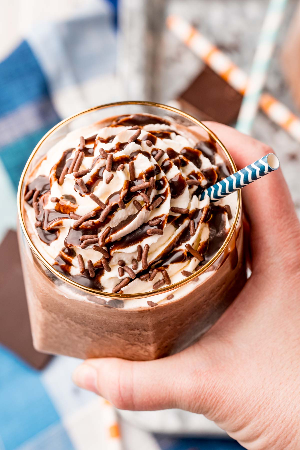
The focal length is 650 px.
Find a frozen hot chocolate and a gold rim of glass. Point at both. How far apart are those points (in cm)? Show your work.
Frozen hot chocolate: at (127, 238), depth ≈ 25.0 cm
Gold rim of glass: at (149, 292), depth ≈ 23.9 cm
Offset in the image plane ≈ 2.1 cm
Depth offset = 25.0 - 23.9 = 1.1 cm
Distance = √(offset in the image plane² + depth offset²) = √(2.1² + 1.1²) = 2.4 cm
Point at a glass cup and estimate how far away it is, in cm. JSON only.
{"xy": [95, 308], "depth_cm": 25.3}
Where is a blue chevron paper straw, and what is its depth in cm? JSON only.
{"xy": [242, 178], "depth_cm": 24.4}
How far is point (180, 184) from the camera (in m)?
0.26
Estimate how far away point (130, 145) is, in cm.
25.6
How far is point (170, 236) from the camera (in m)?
0.25
